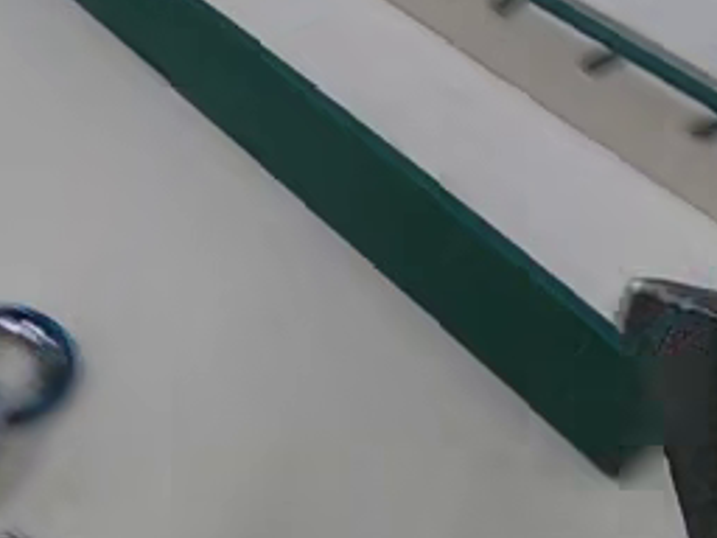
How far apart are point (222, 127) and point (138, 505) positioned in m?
0.083

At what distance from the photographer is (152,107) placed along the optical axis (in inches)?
8.31

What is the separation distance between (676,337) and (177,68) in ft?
0.452

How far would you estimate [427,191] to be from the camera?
0.568ft

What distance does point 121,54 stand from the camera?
8.75 inches

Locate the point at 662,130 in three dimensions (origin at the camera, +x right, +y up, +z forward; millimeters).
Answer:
(51, 24, 199)

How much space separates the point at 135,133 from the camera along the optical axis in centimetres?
20.6

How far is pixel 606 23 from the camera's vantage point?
0.683 ft

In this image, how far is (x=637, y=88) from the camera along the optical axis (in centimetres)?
20.1

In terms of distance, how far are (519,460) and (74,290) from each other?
2.91 inches

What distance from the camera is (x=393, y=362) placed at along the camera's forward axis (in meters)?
0.174

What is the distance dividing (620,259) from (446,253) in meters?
0.032

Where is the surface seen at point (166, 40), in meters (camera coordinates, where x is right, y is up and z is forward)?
(-0.038, 0.045, 0.213)

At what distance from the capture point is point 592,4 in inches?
8.36

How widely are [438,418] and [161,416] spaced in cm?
4.1

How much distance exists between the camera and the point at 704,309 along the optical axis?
9.5 cm

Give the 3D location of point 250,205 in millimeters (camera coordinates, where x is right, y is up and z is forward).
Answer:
(-19, 11, 195)

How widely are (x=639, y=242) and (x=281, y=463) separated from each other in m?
0.072
